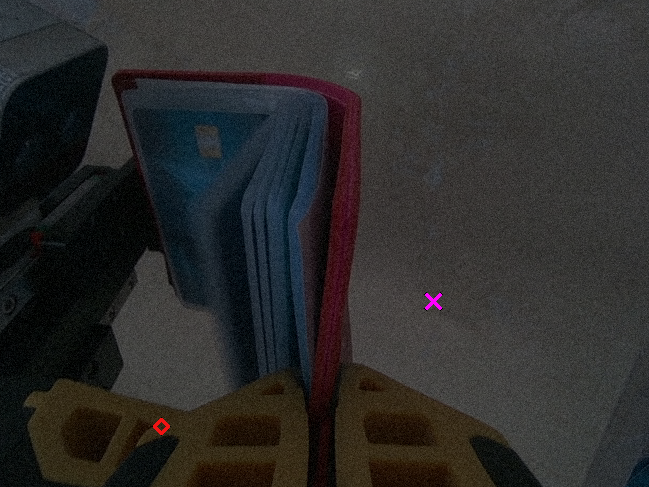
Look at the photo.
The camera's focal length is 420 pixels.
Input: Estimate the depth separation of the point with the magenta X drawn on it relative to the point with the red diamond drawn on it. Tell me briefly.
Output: 0.231 m.
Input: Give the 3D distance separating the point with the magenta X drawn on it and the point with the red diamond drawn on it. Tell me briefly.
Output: Best guess: 0.253 m.
